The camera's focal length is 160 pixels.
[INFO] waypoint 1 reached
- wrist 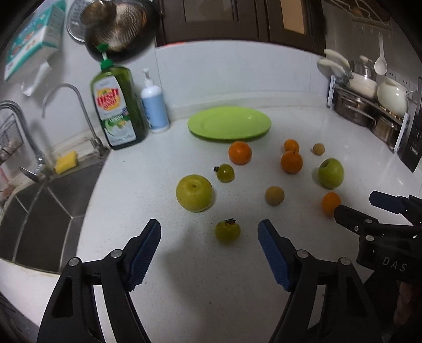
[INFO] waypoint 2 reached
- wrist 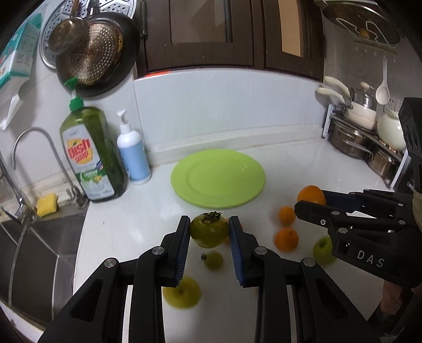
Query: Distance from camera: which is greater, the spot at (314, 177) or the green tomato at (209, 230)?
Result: the spot at (314, 177)
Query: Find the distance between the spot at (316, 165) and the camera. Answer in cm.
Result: about 42.9 cm
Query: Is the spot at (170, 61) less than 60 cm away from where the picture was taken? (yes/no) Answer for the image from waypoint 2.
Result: yes
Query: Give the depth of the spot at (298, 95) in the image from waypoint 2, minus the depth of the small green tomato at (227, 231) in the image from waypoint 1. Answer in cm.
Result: 29.4 cm
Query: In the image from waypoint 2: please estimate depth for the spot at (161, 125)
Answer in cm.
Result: about 40.6 cm
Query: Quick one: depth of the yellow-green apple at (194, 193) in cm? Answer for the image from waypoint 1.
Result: about 19.4 cm
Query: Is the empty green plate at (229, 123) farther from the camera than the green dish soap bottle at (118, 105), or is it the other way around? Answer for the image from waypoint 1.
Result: the empty green plate
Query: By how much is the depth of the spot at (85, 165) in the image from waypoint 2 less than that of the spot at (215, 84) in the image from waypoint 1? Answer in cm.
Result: 19.2 cm
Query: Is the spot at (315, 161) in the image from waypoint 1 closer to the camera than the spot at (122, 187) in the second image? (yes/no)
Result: yes
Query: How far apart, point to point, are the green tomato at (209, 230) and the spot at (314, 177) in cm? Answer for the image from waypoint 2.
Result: about 40.3 cm
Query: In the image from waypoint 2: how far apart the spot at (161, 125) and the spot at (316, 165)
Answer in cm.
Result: about 47.9 cm
